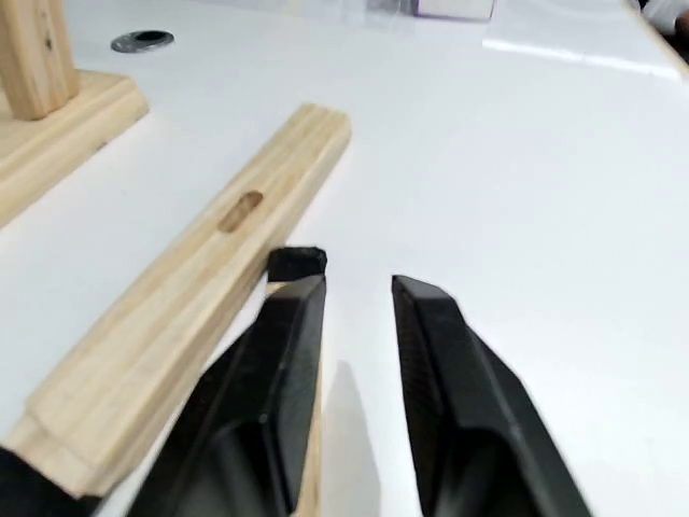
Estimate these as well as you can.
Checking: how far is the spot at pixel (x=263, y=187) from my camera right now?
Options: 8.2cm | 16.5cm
16.5cm
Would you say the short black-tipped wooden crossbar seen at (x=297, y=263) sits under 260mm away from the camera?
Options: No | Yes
Yes
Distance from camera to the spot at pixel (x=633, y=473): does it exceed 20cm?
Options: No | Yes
No
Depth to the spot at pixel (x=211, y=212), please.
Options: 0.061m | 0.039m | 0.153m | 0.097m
0.153m
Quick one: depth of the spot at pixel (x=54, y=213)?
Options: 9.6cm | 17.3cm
17.3cm
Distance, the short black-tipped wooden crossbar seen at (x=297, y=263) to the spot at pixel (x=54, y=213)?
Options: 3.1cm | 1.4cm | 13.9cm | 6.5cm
13.9cm
